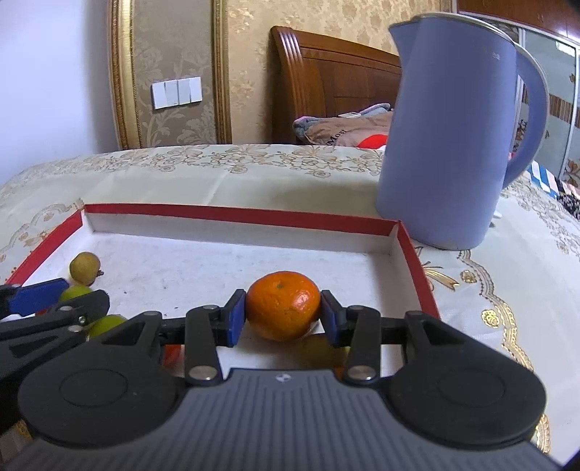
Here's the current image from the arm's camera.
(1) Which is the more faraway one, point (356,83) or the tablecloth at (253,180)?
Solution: Point (356,83)
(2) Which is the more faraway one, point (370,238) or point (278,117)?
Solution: Point (278,117)
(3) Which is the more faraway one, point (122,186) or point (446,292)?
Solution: Point (122,186)
